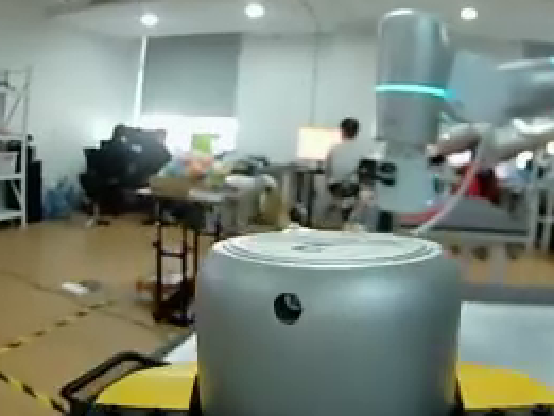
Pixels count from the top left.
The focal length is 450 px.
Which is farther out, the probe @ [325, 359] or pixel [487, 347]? My answer is pixel [487, 347].
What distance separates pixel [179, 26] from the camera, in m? Depth: 5.20 metres.
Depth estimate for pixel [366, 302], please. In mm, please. Looks like 71 millimetres.
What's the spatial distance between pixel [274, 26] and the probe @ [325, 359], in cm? Roughly 544 centimetres in a straight line.
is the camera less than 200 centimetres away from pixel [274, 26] no
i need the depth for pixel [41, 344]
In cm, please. Maybe 199 centimetres.
